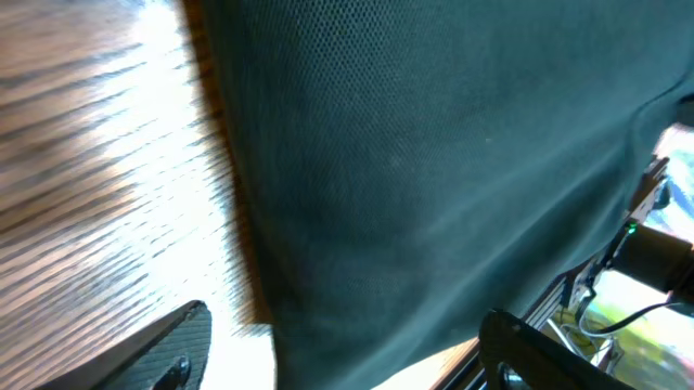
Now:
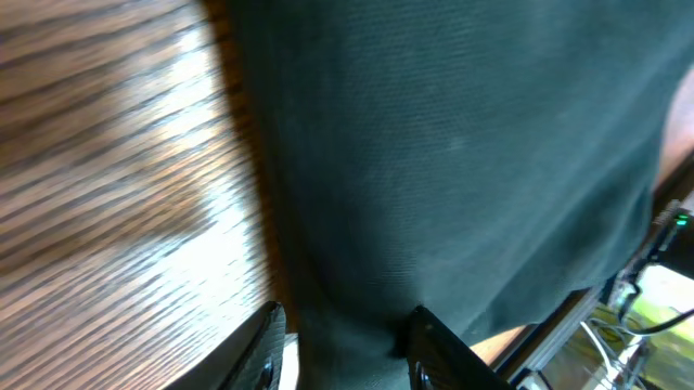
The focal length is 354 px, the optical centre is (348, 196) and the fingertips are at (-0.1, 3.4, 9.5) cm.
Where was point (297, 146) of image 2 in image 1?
[268, 163]
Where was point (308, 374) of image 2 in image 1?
[283, 363]
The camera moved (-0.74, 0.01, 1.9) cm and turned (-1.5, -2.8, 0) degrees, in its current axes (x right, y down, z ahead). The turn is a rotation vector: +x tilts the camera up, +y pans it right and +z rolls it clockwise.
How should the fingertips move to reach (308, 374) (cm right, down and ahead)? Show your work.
In image 1: (283, 363)
Lens distortion: small
Corrected for the turn = (283, 363) rotated by (1.5, 2.8, 0) degrees = (301, 351)
Shift in y = 351 − 374 = -23 px
Pixels from centre = 351 − 196 = 155 px
Depth = (focal length × move down − pixels from centre × move ahead) ÷ shift = (354 × 0.01 − 155 × 1.9) ÷ (-23) = (3.54 − 294.5) ÷ (-23) = -290.96 ÷ (-23) = 12.7 cm
Right of the camera = (x − centre x) × depth ÷ focal length = (308 − 348) × 12.7 ÷ 354 = -1.4 cm
Down from the camera = (y − centre y) × depth ÷ focal length = (374 − 196) × 12.7 ÷ 354 = 6.4 cm
From the fingertips = (right, down, depth) − fingertips = (-1.4, 6.4, 12.7) − (-0.1, 3.4, 9.5) = (-1.3, 3.0, 3.2) cm
Would the fingertips close on that exact spot? no
